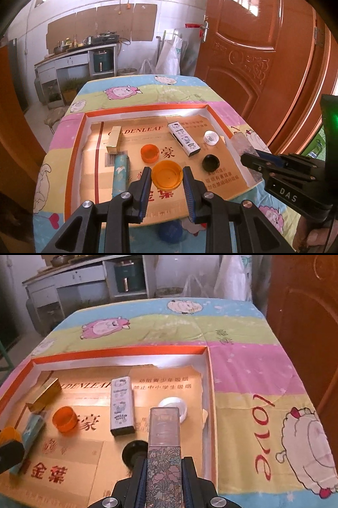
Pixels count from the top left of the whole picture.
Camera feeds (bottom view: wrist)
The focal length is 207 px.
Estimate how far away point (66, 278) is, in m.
1.32
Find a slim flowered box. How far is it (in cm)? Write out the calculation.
Pixel: (164, 471)
Edge pixels: (147, 470), (181, 472)
Size in the image = √((181 − 147)² + (472 − 470)²) = 34 px
Actual size ≈ 1.9 cm
Depth = focal length × actual size / size in the image = 207 × 1.9 / 34 = 11.6 cm
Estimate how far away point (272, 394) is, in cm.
24.3
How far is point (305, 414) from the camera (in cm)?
21.6
